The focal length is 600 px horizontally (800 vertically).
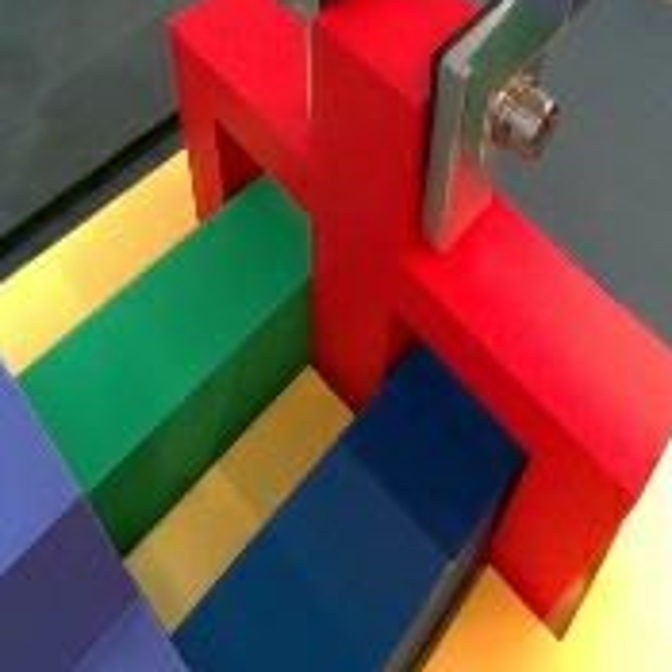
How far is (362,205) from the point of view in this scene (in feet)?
0.469

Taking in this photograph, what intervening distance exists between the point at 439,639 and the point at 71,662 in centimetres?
9.1

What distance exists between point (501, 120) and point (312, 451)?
0.333ft

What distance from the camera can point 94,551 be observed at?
0.104 m

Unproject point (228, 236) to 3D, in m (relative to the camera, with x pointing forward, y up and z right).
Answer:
(0.190, 0.024, -0.034)

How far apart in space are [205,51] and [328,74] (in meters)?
0.057

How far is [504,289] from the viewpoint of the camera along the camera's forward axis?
0.137m

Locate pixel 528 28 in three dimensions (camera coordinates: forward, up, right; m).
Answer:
(0.103, 0.041, 0.034)

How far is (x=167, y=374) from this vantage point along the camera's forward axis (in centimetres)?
16.6

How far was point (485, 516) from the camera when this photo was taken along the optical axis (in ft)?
0.474

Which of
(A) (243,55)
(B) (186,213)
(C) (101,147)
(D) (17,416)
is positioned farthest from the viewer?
(C) (101,147)

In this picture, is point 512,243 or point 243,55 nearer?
point 512,243

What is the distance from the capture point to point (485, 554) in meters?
0.169

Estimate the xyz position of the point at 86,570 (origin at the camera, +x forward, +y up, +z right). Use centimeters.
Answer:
(10.5, -3.0, -4.2)

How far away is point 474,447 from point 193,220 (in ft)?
0.433

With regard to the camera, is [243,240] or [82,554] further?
[243,240]

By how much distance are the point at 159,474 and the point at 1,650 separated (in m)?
0.072

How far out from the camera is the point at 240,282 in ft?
0.593

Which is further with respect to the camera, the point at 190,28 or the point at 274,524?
the point at 190,28

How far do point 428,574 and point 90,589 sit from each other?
2.75 inches

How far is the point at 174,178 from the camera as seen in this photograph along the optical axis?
0.243 meters

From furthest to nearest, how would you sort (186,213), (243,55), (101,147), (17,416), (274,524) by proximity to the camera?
(101,147)
(186,213)
(243,55)
(274,524)
(17,416)

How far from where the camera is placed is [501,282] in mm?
138
